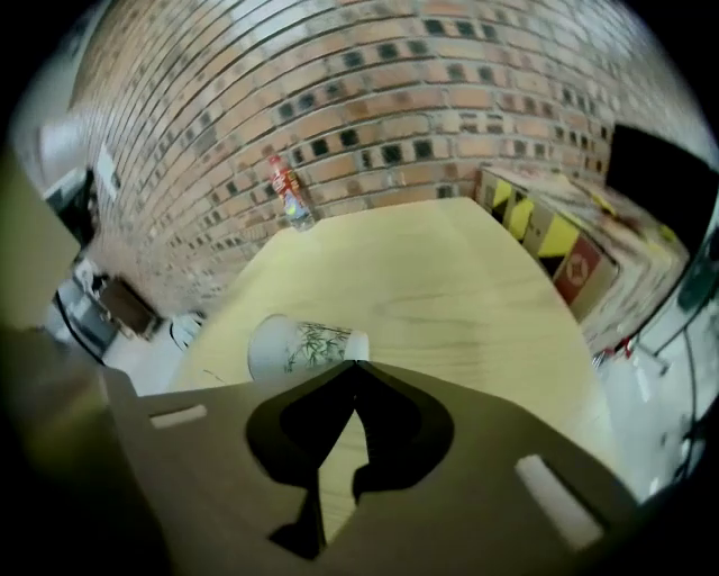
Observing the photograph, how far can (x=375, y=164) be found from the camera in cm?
34.9

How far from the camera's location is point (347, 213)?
44.5 centimetres

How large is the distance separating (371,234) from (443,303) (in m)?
0.203

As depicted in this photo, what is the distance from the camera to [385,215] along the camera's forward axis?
0.376 metres

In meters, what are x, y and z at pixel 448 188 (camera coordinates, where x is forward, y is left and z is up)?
(0.361, -0.223, 0.235)

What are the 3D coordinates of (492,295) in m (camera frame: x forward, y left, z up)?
(0.166, -0.154, -0.015)

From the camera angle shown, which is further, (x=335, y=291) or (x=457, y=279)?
(x=335, y=291)

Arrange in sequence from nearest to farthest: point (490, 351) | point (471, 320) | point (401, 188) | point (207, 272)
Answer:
point (490, 351), point (471, 320), point (401, 188), point (207, 272)

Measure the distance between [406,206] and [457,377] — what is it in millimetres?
382

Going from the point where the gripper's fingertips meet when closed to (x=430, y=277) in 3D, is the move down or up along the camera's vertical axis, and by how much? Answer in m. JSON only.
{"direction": "up", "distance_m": 0.060}

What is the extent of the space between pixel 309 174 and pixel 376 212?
0.196 m

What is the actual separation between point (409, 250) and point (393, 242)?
38 mm

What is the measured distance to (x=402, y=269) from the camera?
23.4 cm

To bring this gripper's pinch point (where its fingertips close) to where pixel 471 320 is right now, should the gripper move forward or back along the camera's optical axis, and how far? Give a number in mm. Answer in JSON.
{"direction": "forward", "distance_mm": 48}

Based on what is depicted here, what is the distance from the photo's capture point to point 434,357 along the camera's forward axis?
141mm

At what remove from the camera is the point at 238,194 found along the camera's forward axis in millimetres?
417

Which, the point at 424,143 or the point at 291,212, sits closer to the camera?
the point at 424,143

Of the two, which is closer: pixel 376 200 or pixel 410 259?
pixel 410 259

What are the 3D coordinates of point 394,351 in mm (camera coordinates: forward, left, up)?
(155, -35, -67)

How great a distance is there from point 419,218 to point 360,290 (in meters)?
0.217

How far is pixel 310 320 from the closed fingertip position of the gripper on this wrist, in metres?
0.116

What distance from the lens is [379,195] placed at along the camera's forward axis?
1.315 feet

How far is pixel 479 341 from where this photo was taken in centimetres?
13.7

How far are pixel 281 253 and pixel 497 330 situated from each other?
40.9 centimetres

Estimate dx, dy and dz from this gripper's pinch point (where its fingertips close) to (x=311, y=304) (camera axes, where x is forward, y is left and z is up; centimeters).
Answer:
(12.2, 5.8, 2.3)

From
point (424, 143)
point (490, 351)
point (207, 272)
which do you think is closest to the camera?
point (490, 351)

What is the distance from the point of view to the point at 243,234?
52.5 cm
